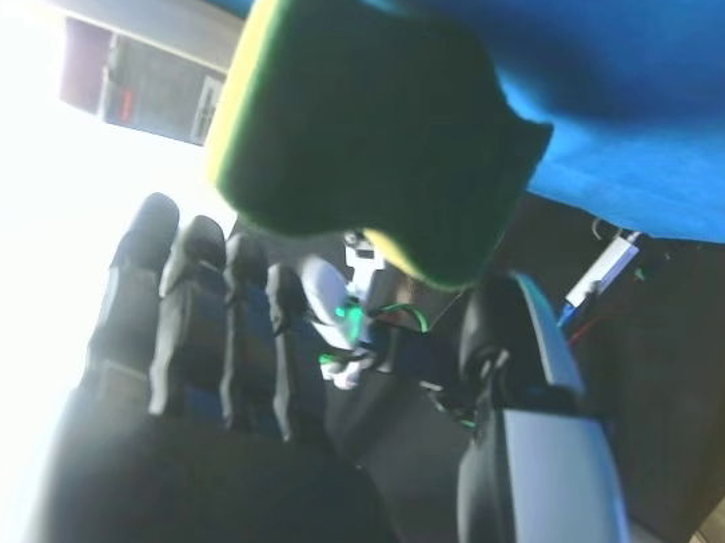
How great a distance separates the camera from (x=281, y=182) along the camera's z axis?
114 mm

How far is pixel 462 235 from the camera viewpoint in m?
0.151

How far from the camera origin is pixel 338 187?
0.122m

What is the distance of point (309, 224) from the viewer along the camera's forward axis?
0.401 ft

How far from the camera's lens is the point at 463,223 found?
0.149 m

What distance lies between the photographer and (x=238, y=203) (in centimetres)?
11.2

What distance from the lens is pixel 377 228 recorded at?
134 mm

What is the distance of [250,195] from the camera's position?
112mm
